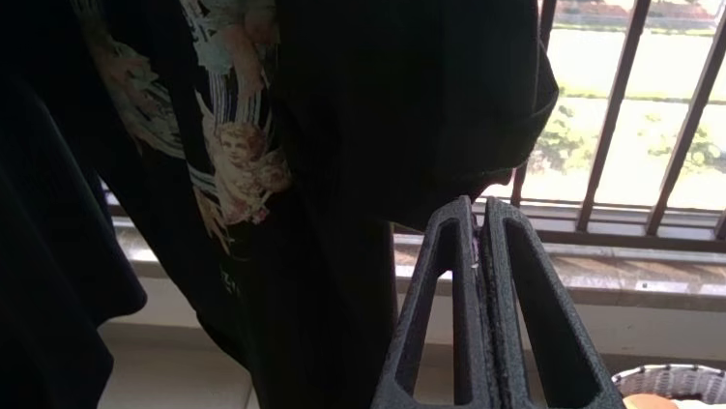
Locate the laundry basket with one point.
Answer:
[686, 380]

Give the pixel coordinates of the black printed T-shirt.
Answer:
(238, 82)

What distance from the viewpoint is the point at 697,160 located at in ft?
3.564

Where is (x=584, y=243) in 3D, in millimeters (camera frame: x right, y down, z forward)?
(418, 73, 1156)

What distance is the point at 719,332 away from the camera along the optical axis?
1.141 m

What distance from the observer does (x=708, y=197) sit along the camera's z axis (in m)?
1.136

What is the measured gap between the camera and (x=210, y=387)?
1.347 metres

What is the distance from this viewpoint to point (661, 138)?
1.068 meters

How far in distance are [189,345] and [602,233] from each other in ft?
3.020

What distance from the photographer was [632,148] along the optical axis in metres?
1.089

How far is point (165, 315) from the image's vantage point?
1.392 m

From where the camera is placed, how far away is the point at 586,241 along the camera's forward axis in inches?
45.35

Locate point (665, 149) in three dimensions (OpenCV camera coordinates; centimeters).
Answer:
(53.4, -9.8, 107.6)
